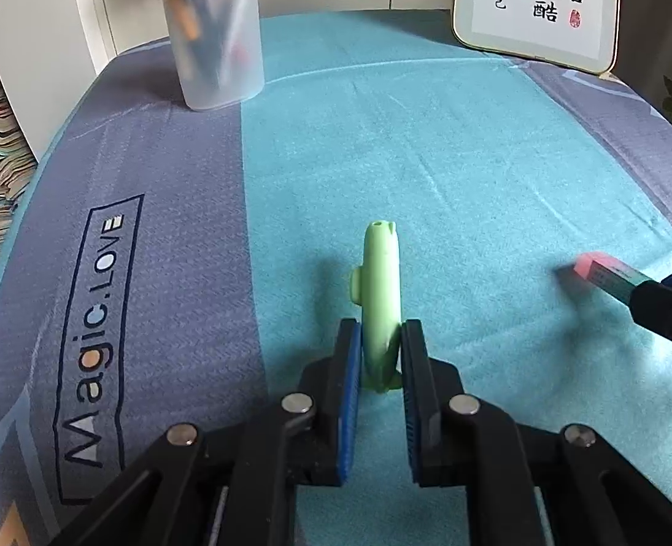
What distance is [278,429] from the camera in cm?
7.6

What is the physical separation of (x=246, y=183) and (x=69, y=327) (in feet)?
0.401

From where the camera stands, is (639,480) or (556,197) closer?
(639,480)

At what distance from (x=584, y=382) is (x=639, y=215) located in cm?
12.8

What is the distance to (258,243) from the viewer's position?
174mm

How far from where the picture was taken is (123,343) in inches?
5.64

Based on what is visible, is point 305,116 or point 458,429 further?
point 305,116

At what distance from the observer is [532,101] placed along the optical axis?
0.814 ft

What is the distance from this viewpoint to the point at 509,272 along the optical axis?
0.519 feet

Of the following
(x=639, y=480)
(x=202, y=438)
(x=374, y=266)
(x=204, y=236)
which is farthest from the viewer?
(x=204, y=236)

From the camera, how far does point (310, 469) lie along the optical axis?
7.1 cm

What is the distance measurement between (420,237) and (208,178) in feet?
0.401

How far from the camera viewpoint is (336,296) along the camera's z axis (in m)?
0.156

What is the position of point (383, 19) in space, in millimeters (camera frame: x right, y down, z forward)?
(46, -286, 354)

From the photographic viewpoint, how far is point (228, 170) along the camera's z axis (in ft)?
0.674

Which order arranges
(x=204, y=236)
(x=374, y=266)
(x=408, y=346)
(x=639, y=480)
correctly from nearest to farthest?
(x=639, y=480) → (x=408, y=346) → (x=374, y=266) → (x=204, y=236)

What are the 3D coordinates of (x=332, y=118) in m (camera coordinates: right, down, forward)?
(-0.004, -0.101, 0.233)

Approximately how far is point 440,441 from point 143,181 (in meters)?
0.211

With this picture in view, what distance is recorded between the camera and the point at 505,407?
123 mm

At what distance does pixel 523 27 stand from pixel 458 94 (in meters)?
0.146

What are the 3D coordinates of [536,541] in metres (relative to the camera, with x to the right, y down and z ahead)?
(0.029, 0.043, 0.041)

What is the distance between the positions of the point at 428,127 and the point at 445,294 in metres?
0.126

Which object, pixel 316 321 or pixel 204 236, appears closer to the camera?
pixel 316 321
